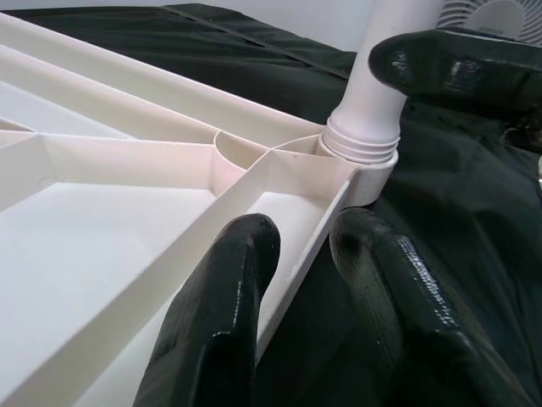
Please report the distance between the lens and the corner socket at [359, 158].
The camera is 8.5 inches from the corner socket at [359, 158].
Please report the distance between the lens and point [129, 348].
The camera is 5.0 inches from point [129, 348].
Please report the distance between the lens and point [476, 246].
The camera is 8.9 inches from point [476, 246].
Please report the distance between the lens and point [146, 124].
The camera is 9.1 inches from point [146, 124].
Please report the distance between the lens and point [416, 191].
The camera is 10.5 inches from point [416, 191].
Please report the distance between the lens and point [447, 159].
The camera is 12.6 inches from point [447, 159].
